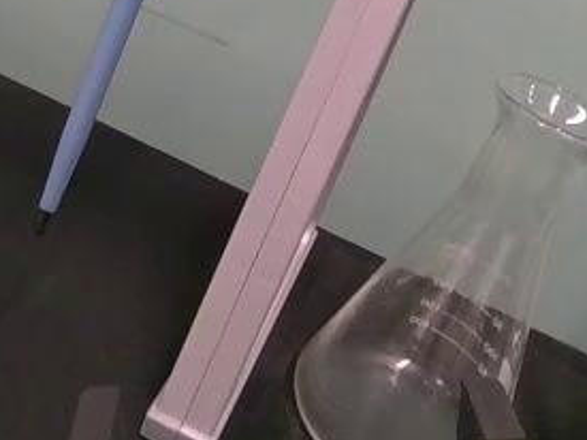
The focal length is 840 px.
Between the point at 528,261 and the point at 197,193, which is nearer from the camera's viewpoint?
the point at 528,261

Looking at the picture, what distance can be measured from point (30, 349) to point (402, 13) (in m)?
0.182

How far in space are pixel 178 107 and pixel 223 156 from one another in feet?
0.196

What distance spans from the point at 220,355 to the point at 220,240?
13.6 centimetres

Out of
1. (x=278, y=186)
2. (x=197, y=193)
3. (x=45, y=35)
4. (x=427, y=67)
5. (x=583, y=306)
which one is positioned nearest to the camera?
(x=278, y=186)

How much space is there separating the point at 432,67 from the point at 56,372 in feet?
1.401

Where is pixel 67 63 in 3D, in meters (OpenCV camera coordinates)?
(-0.211, -0.146, 0.760)

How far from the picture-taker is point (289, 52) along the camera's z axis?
0.691 metres

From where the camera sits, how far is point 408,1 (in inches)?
9.95

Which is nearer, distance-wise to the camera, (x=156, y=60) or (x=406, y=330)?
(x=406, y=330)

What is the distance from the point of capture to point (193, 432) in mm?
293

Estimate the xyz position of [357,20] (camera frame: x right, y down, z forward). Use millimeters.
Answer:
(19, -61, 254)

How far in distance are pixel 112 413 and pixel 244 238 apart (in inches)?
4.55

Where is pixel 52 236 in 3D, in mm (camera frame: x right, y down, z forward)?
(-108, 7, 373)

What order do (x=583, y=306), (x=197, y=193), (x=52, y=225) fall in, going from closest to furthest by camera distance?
(x=52, y=225), (x=197, y=193), (x=583, y=306)

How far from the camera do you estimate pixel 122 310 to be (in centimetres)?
35.1

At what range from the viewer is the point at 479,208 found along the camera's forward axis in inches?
11.26

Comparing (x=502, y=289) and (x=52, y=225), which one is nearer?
(x=502, y=289)

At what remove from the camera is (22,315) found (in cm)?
32.7

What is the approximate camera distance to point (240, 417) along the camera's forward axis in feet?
1.067

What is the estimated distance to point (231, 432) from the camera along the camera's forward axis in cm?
31.8

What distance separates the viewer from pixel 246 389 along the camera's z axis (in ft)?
1.108

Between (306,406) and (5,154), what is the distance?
0.197 meters
